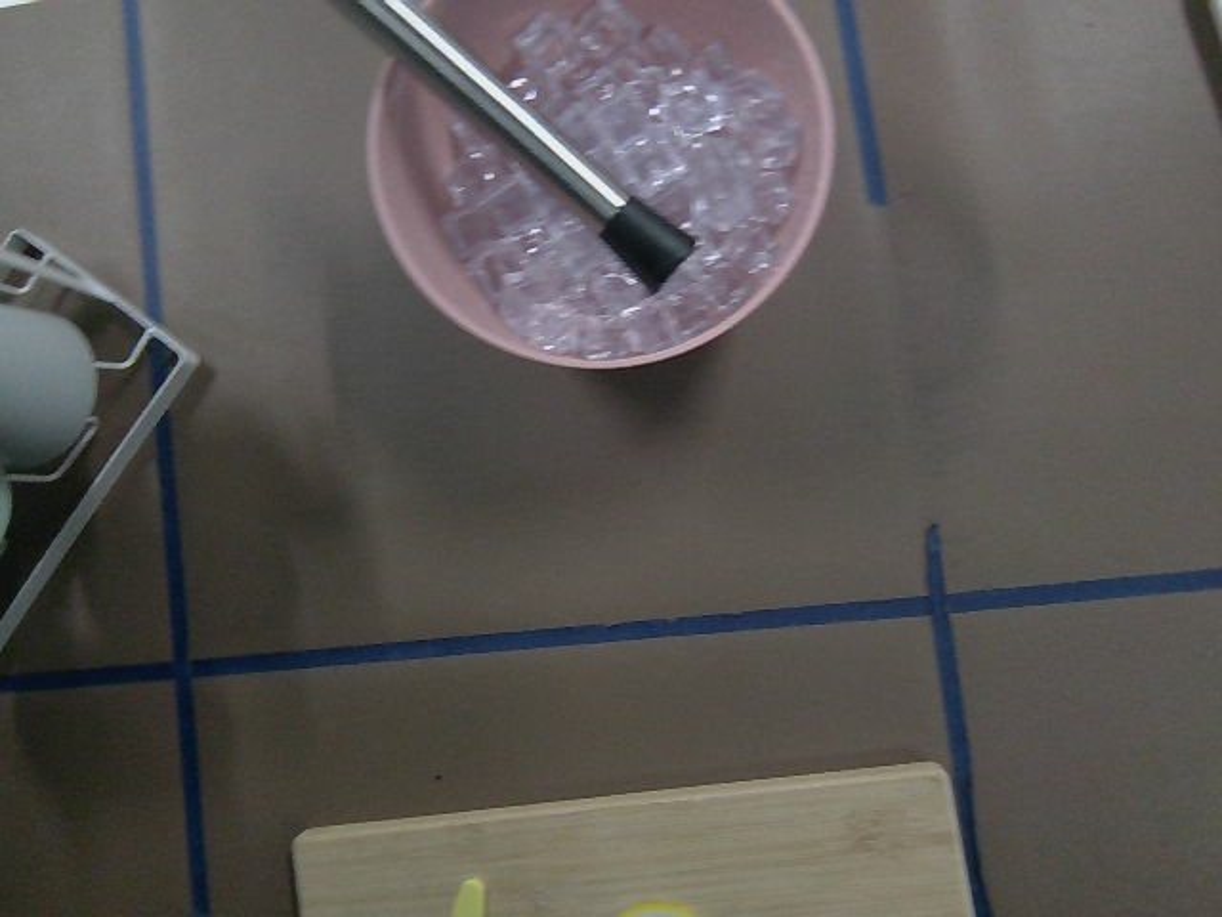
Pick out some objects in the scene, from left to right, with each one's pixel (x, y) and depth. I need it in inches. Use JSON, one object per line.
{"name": "white wire rack", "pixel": [29, 264], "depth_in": 19.3}
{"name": "white cup", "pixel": [48, 375], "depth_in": 15.3}
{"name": "pink bowl", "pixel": [409, 153], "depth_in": 16.4}
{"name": "metal rod", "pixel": [438, 54], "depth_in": 13.4}
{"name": "wooden cutting board", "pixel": [877, 841], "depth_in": 16.8}

